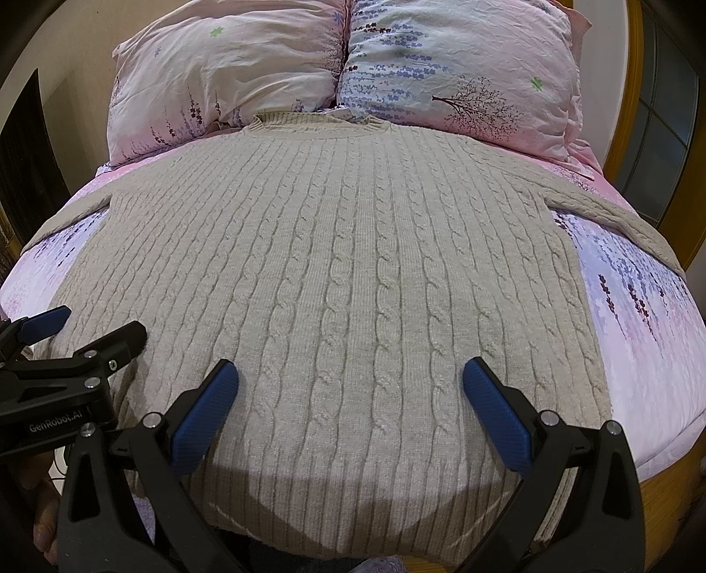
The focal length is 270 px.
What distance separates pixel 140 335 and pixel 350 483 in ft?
0.42

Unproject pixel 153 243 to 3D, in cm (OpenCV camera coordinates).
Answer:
(-16.1, -3.6, 17.5)

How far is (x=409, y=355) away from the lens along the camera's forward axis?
120 mm

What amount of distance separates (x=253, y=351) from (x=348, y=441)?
6.0cm

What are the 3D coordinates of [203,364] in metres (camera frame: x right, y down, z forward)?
(-0.071, 0.037, 0.113)

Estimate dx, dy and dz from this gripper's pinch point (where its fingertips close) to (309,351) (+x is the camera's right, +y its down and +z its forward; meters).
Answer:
(-0.021, -0.007, -0.008)

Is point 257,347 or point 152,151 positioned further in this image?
point 152,151

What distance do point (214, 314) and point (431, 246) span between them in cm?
13.7

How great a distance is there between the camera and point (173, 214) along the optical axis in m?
0.20

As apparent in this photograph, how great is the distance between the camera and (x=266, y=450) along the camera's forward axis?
0.301 ft

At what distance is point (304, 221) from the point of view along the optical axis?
18.4cm

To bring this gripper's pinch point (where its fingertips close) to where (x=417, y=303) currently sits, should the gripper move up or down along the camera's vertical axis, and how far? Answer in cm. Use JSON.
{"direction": "up", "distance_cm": 2.8}

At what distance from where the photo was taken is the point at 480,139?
350 millimetres

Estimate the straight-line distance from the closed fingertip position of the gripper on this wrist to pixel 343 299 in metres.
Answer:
0.03

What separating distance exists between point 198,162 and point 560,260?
15.78 inches

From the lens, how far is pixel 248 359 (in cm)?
11.7

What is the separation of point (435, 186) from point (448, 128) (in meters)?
0.21

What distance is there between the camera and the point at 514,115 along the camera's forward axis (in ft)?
0.95

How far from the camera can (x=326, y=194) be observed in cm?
21.0

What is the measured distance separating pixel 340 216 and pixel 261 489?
0.561 feet

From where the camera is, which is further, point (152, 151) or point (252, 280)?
point (152, 151)

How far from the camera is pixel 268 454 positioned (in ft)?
0.30

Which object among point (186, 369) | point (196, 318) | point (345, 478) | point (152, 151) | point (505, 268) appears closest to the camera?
point (345, 478)

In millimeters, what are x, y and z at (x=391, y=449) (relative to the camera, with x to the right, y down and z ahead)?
(16, 64, 93)

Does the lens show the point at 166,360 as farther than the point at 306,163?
No

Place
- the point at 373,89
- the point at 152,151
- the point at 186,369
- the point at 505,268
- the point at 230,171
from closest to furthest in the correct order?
the point at 186,369 → the point at 505,268 → the point at 230,171 → the point at 373,89 → the point at 152,151

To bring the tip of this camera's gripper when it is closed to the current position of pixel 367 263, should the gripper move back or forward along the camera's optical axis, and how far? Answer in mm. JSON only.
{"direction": "forward", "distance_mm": 28}
